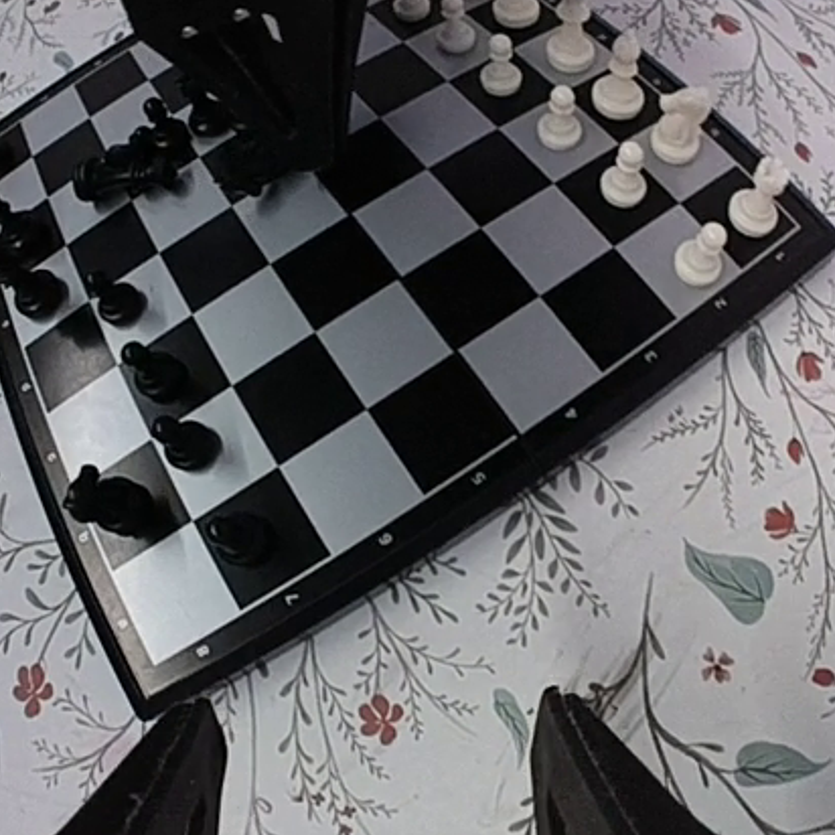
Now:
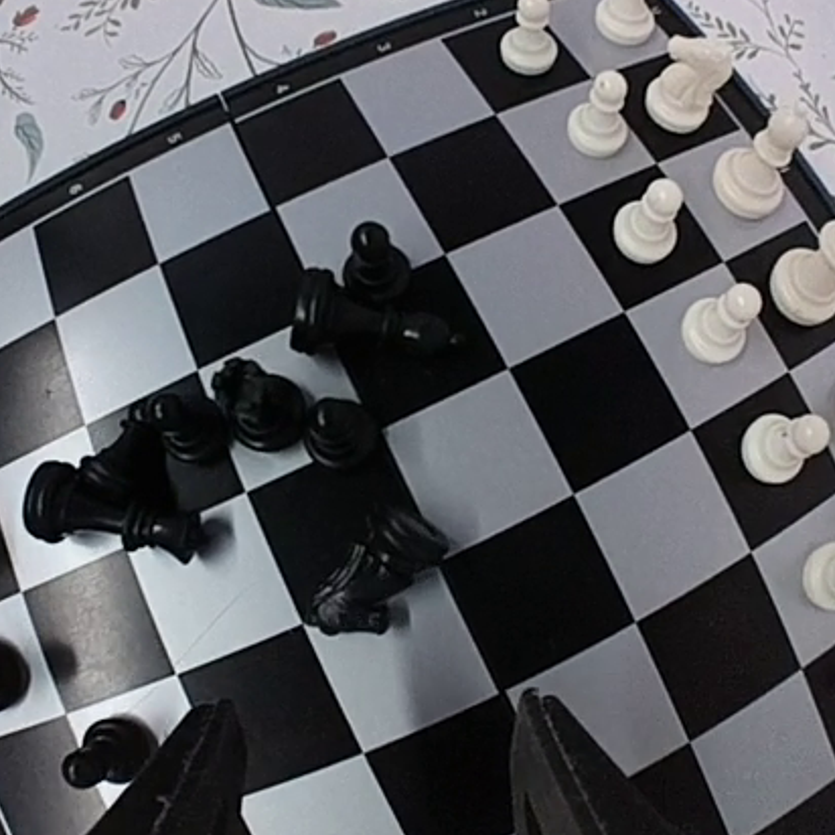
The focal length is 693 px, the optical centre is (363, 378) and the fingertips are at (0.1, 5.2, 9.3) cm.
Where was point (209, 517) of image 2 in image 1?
[180, 173]
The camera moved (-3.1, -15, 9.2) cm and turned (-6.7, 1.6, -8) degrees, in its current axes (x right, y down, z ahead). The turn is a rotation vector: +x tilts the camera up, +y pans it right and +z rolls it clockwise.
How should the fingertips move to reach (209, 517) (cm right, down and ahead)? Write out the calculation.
Match in image 1: (180, 173)
Lens distortion: small
Corrected for the turn = (180, 173) rotated by (6.7, -1.6, 8) degrees = (188, 53)
Parallax in y = 53 - 517 = -464 px
Pixels from centre = 53 - 378 = -325 px
Depth = (focal length * move down - pixels from centre * move ahead) / parallax = (693 * (-15) - (-325) * 9.2) / (-464) = (-10395 - (-2990)) / (-464) = -7405 / (-464) = 16.0 cm
Right of the camera: about -3.7 cm
Down from the camera: about 3.3 cm
Offset = (right, down, depth) - fingertips = (-3.7, 3.3, 16.0) - (0.1, 5.2, 9.3) = (-3.8, -1.9, 6.7) cm
Would closing now pinch that exact spot? no
